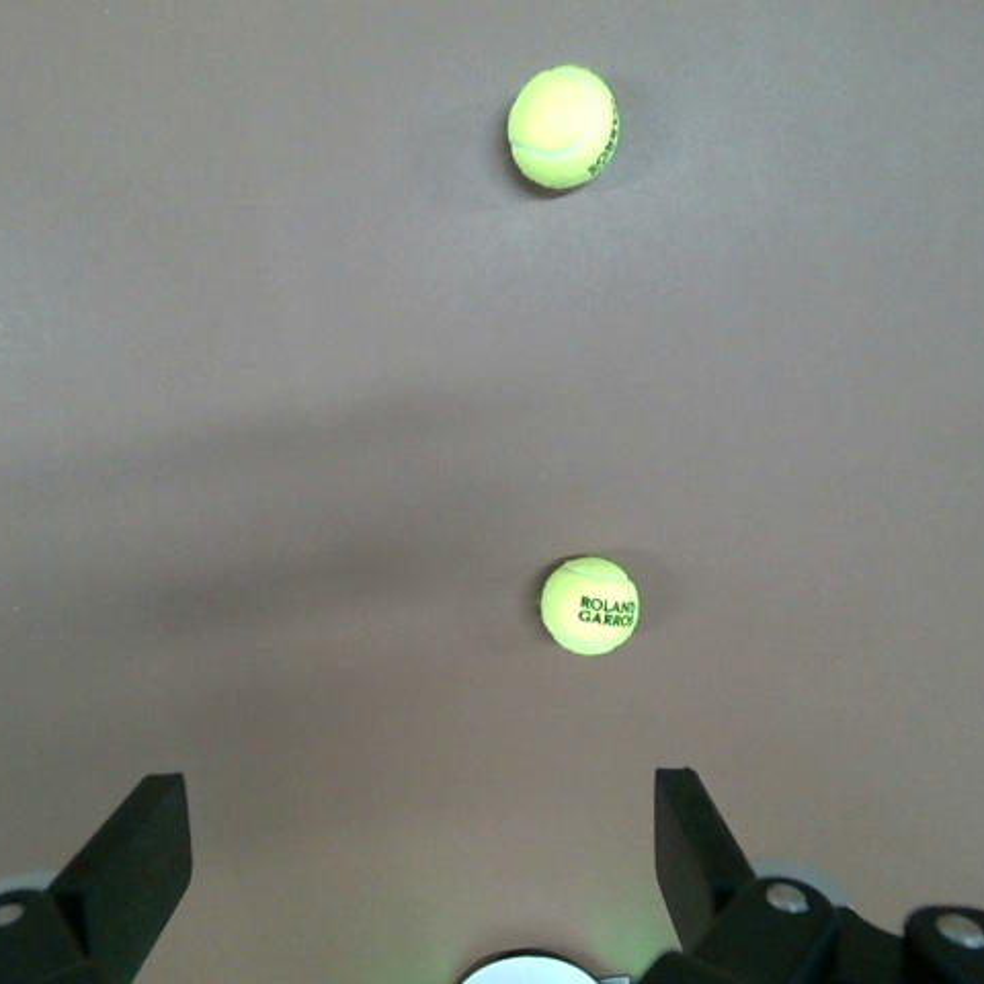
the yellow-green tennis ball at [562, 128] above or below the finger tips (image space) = above
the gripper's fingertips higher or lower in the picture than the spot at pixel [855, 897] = higher
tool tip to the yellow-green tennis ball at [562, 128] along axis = 13 in
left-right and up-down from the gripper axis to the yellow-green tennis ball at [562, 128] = 3 in right and 9 in up
